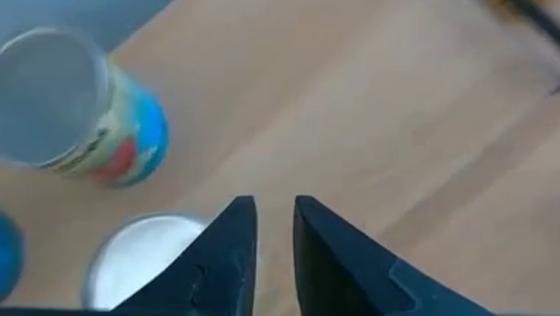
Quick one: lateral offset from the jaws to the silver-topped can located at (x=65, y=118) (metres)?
From here, 0.082 metres to the left.
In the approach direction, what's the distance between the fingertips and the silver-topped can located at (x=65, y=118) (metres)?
About 0.103 metres, forward only.
